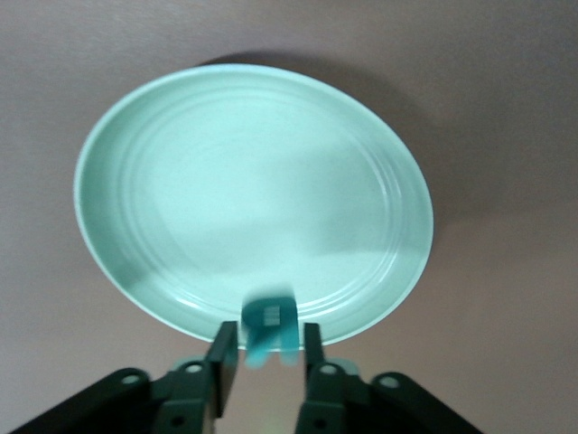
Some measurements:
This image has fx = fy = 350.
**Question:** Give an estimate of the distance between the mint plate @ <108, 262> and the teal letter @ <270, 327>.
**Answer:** roughly 4.4 inches

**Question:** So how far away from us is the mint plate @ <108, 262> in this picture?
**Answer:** roughly 8.6 inches

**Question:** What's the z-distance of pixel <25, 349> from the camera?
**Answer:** roughly 12.8 inches

